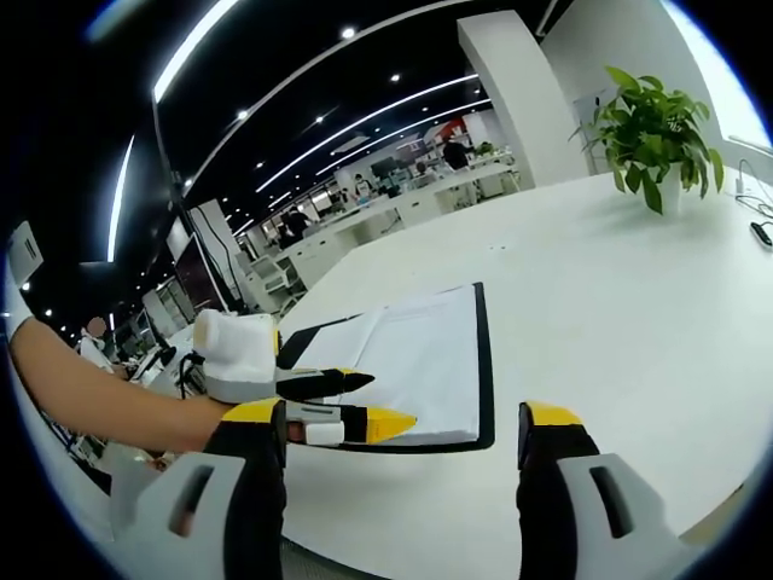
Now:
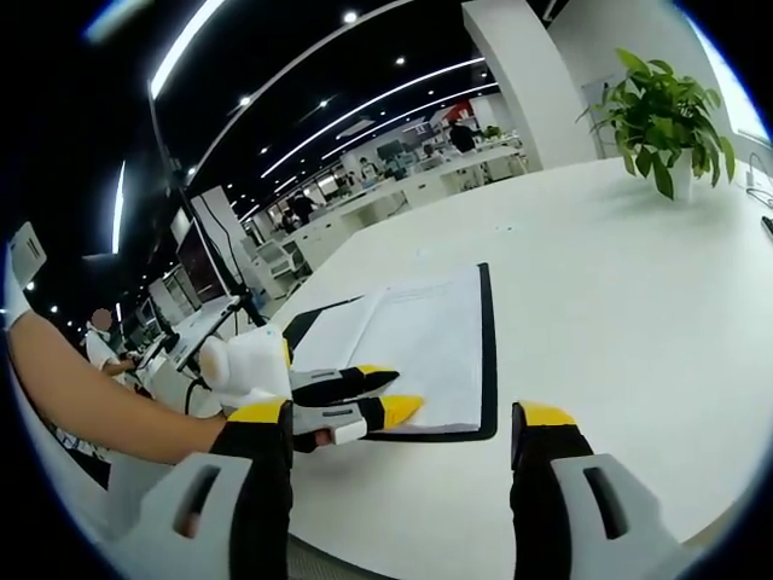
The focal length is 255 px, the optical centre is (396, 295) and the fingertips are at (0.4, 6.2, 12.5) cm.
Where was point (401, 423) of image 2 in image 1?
[403, 436]
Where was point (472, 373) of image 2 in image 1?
[470, 388]
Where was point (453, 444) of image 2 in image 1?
[452, 454]
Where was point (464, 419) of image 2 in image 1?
[463, 431]
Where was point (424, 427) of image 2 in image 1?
[425, 439]
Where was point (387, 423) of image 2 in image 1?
[390, 436]
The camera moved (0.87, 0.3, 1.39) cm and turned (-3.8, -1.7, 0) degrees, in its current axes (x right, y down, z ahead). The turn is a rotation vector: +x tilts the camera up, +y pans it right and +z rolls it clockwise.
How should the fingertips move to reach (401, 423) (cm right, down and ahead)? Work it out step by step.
Match in image 1: (403, 436)
Lens distortion: too large to triangulate
Depth by eye: about 22.8 cm
Right of the camera: about 0.5 cm
Down from the camera: about 12.6 cm
Offset = (right, down, depth) - fingertips = (0.5, 12.6, 22.8) - (0.4, 6.2, 12.5) = (0.1, 6.4, 10.3) cm
Between the fingers? no
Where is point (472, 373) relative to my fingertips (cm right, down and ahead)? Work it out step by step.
Match in image 1: (470, 388)
Lens distortion: small
Without the rotation = (470, 388) rotated by (3.8, 1.7, 0) degrees = (477, 370)
Shift in x = 477 - 472 = 5 px, too small to triangulate
Depth by eye: about 24.2 cm
Right of the camera: about 7.7 cm
Down from the camera: about 8.0 cm
Offset = (right, down, depth) - fingertips = (7.7, 8.0, 24.2) - (0.4, 6.2, 12.5) = (7.3, 1.8, 11.7) cm
Between the fingers? no
